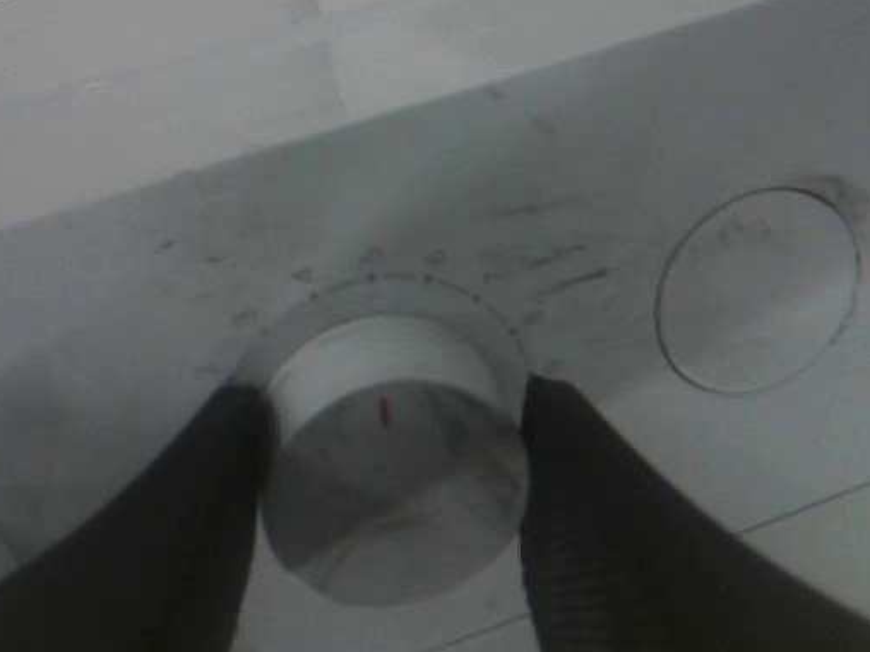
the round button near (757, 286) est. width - 3.5 cm
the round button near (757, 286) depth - 13.6 cm
